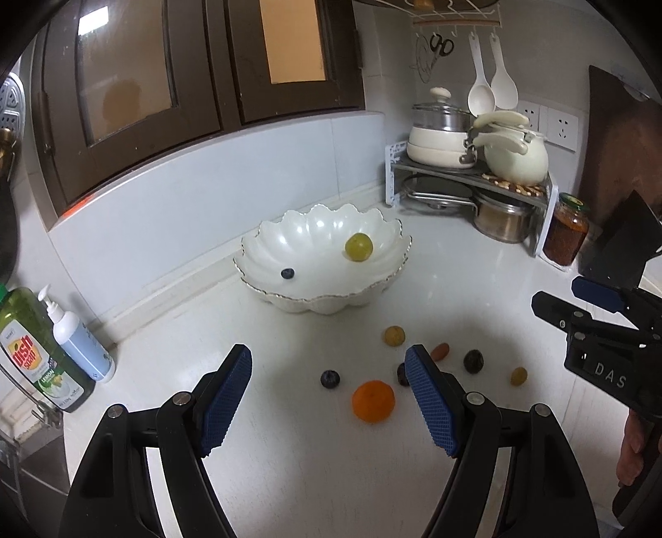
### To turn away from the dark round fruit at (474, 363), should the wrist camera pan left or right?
Left

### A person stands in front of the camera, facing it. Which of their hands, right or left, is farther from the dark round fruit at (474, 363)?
Right

